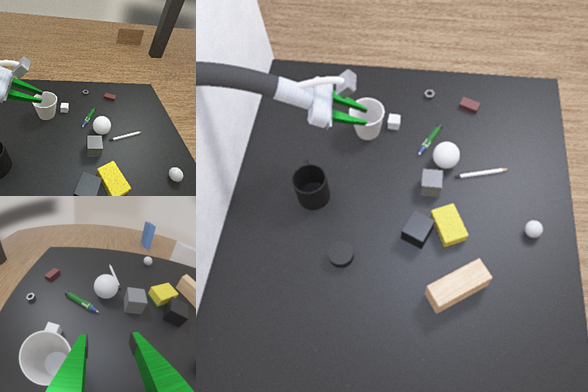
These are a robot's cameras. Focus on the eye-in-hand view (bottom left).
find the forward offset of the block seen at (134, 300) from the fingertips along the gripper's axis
Approx. 174mm.
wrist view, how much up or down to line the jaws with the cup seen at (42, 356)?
122mm down.
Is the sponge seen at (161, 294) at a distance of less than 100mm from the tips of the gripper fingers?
No.
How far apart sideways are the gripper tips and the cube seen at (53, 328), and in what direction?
100mm left.
